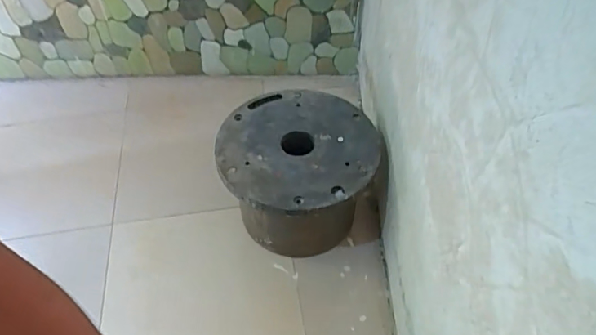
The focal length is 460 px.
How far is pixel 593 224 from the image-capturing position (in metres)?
0.438

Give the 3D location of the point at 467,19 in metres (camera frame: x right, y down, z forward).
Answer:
(0.279, -0.244, 0.757)

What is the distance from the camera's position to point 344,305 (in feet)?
4.750

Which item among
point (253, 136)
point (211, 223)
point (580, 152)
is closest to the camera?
point (580, 152)

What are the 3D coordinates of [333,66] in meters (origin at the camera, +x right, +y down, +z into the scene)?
(0.169, -0.479, 2.183)

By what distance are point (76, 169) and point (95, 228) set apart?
0.308 metres

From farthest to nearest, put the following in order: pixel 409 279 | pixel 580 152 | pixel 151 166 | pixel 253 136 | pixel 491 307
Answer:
pixel 151 166
pixel 253 136
pixel 409 279
pixel 491 307
pixel 580 152

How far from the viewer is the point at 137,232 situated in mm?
1659

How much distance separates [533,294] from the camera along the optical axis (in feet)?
1.784

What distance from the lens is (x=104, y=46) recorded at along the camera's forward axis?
6.608 feet

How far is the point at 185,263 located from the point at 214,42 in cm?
97.6

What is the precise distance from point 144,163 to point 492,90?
60.68 inches

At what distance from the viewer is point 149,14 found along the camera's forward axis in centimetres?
190.8

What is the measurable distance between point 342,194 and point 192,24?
1.117 m

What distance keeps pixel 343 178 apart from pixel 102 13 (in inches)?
49.95

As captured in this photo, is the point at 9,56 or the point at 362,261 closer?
the point at 362,261

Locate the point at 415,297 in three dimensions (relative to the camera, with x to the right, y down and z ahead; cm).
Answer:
(29.9, 32.8, 116.4)

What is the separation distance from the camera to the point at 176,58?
208.5 centimetres

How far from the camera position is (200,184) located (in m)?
1.761

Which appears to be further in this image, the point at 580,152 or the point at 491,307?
the point at 491,307

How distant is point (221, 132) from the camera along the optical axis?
146.2cm

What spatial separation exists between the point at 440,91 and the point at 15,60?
1.937 m

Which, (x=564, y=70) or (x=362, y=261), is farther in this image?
(x=362, y=261)
